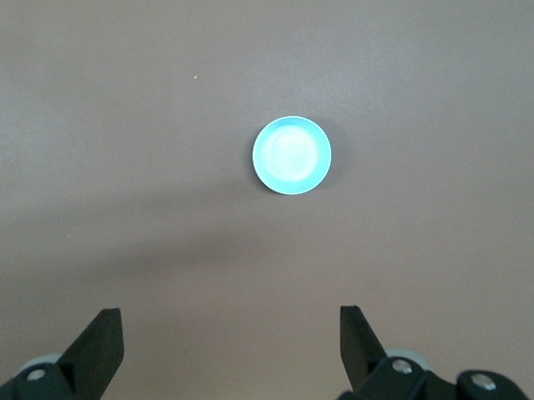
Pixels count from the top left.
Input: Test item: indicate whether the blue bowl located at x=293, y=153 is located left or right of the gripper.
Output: right
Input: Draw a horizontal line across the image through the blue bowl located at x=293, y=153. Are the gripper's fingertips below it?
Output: yes
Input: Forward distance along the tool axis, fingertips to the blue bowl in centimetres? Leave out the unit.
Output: 43.4
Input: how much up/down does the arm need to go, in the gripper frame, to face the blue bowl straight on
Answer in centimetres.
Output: up by 4.9
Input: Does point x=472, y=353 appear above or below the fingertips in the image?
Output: below
